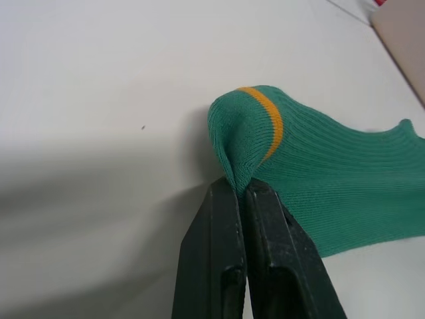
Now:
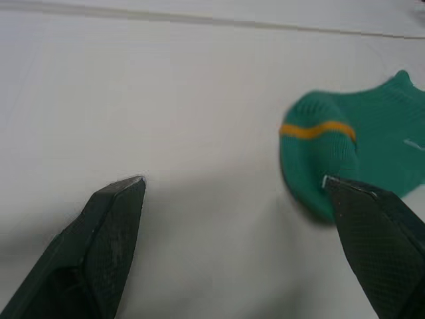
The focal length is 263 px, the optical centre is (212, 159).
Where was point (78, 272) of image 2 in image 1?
on the gripper
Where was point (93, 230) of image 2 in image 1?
on the gripper
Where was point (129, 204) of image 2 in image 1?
on the gripper
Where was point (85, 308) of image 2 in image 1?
on the gripper
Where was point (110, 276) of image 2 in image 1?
on the gripper
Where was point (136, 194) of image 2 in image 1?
on the gripper
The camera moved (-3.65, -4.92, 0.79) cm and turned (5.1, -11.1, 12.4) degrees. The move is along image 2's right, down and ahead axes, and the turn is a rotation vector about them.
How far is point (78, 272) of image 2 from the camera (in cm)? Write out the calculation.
In image 1: it moves with the camera, so can't triangulate
Depth by eye ≈ 5.7 cm
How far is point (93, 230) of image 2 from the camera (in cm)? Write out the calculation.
In image 1: it moves with the camera, so can't triangulate
Depth by eye ≈ 6.2 cm
